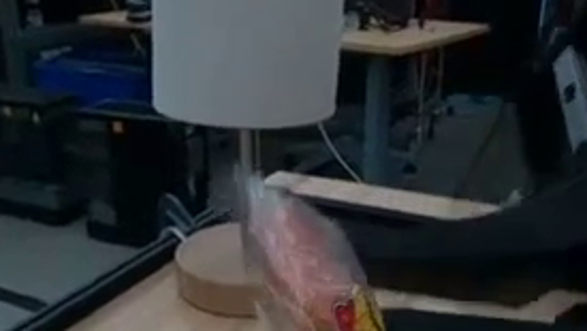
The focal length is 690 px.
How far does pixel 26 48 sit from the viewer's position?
3352 millimetres

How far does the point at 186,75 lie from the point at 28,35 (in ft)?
10.13

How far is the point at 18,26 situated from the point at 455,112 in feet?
7.19

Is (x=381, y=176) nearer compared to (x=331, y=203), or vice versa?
(x=331, y=203)

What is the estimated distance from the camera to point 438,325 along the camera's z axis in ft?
0.49

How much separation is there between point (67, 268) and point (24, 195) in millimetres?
597

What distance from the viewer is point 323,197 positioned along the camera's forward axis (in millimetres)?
827

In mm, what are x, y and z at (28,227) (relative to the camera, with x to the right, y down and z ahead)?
(-1119, 262, 2867)

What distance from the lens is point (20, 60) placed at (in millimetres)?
3343

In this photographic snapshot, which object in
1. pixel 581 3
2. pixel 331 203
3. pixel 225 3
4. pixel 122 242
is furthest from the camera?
pixel 122 242

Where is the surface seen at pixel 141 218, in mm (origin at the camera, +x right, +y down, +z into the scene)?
(-593, 211, 2677)

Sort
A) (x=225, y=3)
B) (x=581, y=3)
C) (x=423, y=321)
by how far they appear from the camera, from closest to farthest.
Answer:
(x=423, y=321)
(x=581, y=3)
(x=225, y=3)

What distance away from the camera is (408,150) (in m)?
3.42

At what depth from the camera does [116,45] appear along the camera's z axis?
11.078ft

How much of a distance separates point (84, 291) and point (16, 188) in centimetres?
258.9

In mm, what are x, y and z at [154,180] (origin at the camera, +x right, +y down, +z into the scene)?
(-527, 61, 2617)

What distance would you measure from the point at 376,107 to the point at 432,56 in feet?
1.81

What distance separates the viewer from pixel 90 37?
3.44 meters

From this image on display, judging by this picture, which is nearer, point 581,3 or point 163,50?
point 581,3

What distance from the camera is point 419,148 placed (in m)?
3.47

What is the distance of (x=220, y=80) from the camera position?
1.773 feet

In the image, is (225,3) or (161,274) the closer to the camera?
(225,3)

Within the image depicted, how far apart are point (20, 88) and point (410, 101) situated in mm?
1756
